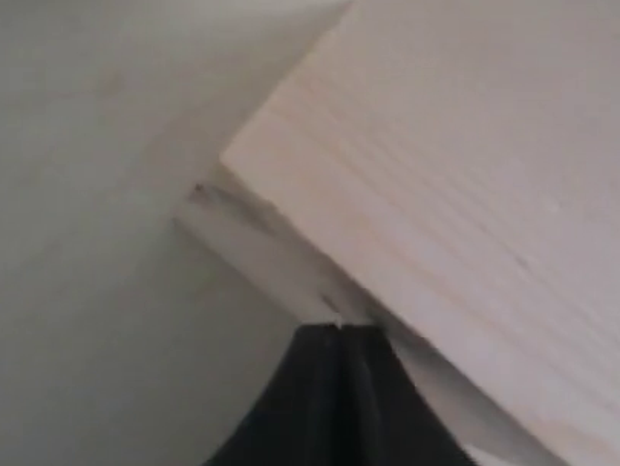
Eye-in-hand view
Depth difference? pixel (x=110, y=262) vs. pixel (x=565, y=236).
Pixel (x=110, y=262) is farther by 61 mm.
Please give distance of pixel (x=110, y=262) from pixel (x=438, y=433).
They're about 109 mm apart.
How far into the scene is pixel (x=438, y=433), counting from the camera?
Somewhere near 86 mm.
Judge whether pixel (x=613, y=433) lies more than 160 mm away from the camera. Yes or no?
no
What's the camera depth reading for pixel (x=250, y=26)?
I'd say 190 mm.
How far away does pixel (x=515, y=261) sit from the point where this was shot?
That's 112 mm.
